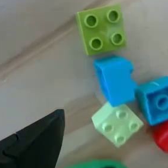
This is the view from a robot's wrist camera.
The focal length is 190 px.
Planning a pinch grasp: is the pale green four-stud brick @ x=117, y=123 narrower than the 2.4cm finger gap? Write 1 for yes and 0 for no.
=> 0
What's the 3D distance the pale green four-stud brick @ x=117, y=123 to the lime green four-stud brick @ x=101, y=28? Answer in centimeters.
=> About 8cm.
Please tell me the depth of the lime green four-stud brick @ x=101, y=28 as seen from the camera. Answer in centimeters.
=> About 14cm.
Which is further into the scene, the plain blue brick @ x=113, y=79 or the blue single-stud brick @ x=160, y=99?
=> The blue single-stud brick.
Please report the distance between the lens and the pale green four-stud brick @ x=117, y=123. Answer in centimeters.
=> About 16cm.
